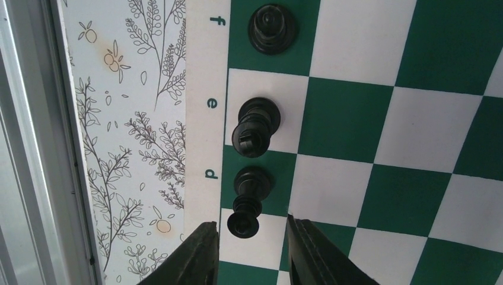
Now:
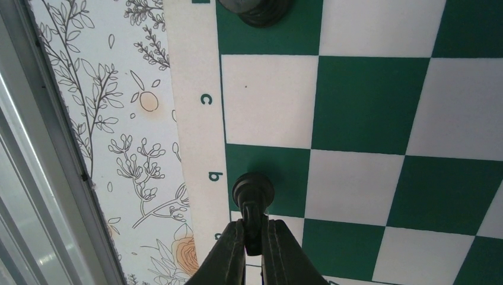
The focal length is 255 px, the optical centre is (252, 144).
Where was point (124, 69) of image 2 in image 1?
[148, 204]
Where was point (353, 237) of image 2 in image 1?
out of view
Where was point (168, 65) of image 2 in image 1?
[182, 207]
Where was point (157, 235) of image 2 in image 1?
out of view
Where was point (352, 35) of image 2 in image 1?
[308, 209]
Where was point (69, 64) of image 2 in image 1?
[105, 195]
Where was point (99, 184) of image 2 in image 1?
[110, 276]
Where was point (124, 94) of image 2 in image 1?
[145, 219]
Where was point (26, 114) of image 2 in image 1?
[60, 222]
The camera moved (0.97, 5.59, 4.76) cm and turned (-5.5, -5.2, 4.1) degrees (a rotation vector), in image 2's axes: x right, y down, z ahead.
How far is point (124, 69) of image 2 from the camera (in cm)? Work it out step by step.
In image 1: (148, 204)
Lens distortion: small
Corrected for the turn = (148, 204) rotated by (5.5, 5.2, -4.1) degrees = (179, 183)
Shift in y = 183 - 69 = 114 px
Pixels from centre = 183 - 144 = 39 px
Depth = (focal length * move down - pixels from centre * move ahead) / shift = (255 * 5.59 - 39 * 4.76) / 114 = (1425.45 - 185.64) / 114 = 1239.81 / 114 = 10.9 cm
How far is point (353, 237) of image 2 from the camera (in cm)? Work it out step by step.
In image 1: out of view, so can't triangulate
Depth: about 12.2 cm
